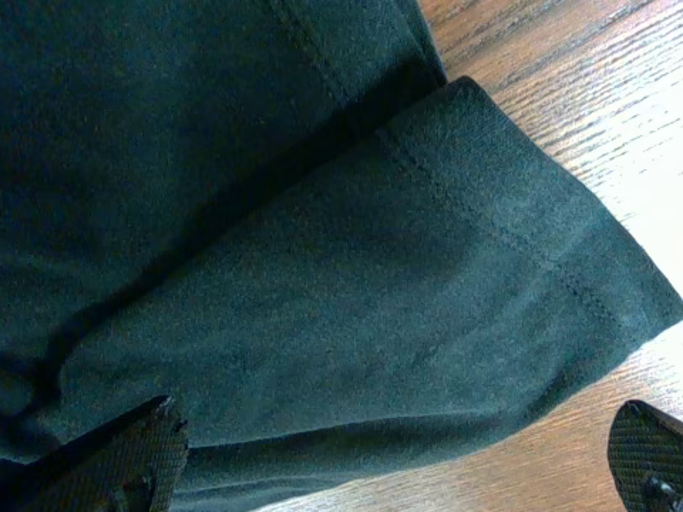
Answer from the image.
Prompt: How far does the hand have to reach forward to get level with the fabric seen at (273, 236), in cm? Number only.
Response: 5.0

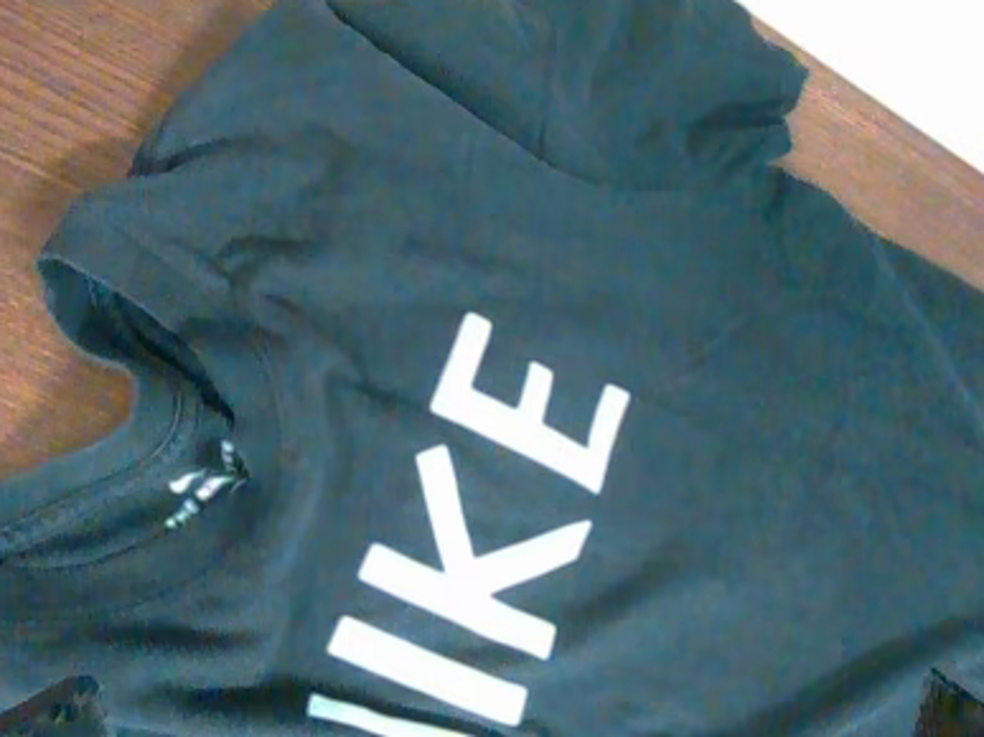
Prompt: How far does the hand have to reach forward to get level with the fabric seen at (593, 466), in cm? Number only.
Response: 24.3

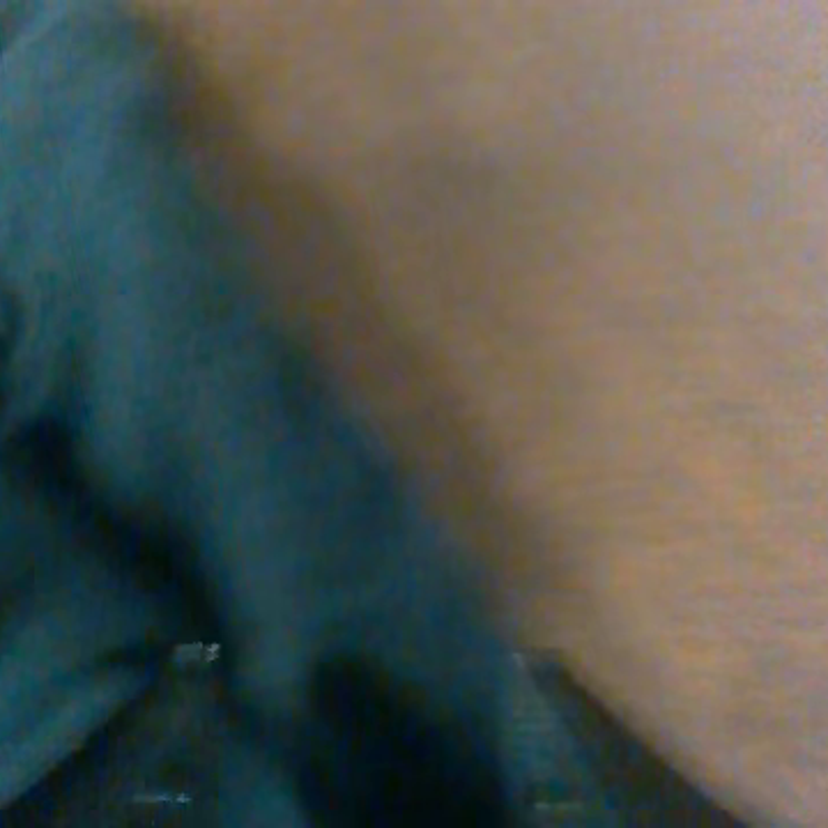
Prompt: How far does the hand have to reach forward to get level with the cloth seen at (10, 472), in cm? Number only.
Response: 3.7

